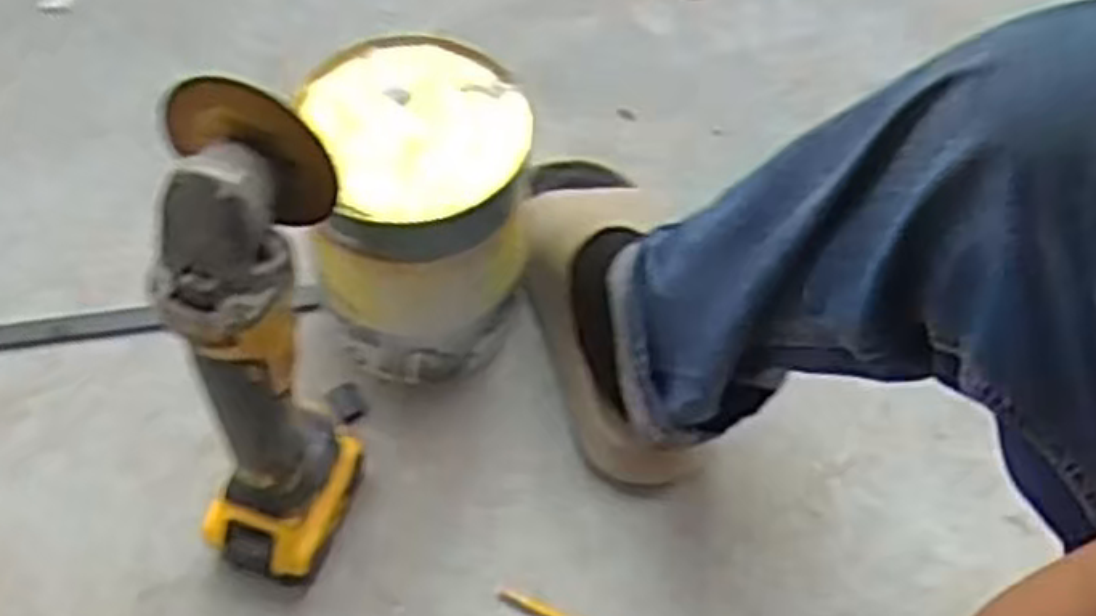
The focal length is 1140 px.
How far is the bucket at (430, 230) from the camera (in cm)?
81.8
